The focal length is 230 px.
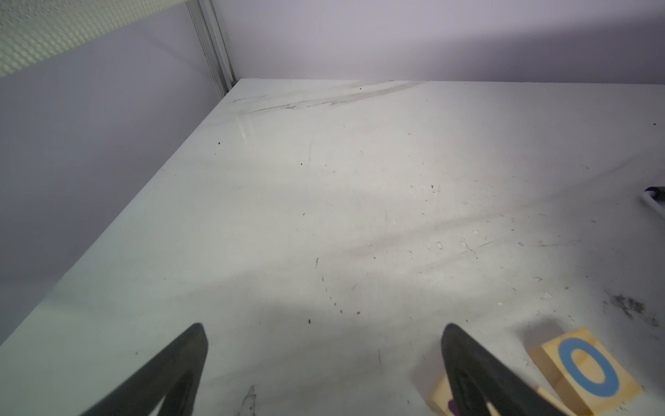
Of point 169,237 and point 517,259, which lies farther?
point 169,237

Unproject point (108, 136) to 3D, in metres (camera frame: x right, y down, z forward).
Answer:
(-0.241, -0.071, 0.258)

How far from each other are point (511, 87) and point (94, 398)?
51.5 cm

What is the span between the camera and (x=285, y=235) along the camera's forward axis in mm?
200

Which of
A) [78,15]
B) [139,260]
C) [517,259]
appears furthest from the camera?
[139,260]

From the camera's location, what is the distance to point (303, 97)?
0.35m

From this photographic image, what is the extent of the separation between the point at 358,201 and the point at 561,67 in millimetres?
386

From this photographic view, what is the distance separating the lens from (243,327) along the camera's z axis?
15.6 centimetres

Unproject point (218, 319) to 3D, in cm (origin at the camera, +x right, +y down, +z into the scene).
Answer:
(-7.4, 7.3, 16.0)

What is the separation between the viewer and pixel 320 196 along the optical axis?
225 millimetres

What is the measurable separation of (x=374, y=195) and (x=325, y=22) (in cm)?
29.5

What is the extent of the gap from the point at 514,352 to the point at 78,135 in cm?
39.6

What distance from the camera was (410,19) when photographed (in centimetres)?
33.9

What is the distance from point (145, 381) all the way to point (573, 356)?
190 mm

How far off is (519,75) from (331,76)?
0.29m

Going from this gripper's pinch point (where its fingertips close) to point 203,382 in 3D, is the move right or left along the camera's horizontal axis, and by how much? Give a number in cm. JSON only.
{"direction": "left", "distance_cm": 7.3}

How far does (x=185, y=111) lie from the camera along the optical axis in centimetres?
36.2

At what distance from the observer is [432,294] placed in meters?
0.16

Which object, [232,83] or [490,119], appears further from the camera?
[232,83]

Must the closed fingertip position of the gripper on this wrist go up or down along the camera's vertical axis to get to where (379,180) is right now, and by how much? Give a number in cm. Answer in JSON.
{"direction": "up", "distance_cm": 7.3}

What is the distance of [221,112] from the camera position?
344 millimetres

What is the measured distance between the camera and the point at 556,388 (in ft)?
0.40

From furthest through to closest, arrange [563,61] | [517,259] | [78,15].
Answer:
[563,61]
[517,259]
[78,15]

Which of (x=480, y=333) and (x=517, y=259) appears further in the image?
(x=517, y=259)

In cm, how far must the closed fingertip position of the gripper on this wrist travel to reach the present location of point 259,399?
7.3

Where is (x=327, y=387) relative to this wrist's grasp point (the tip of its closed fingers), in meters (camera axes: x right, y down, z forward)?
(0.000, 0.046, 0.037)

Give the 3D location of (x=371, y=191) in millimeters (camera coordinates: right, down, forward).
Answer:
(43, -12, 224)
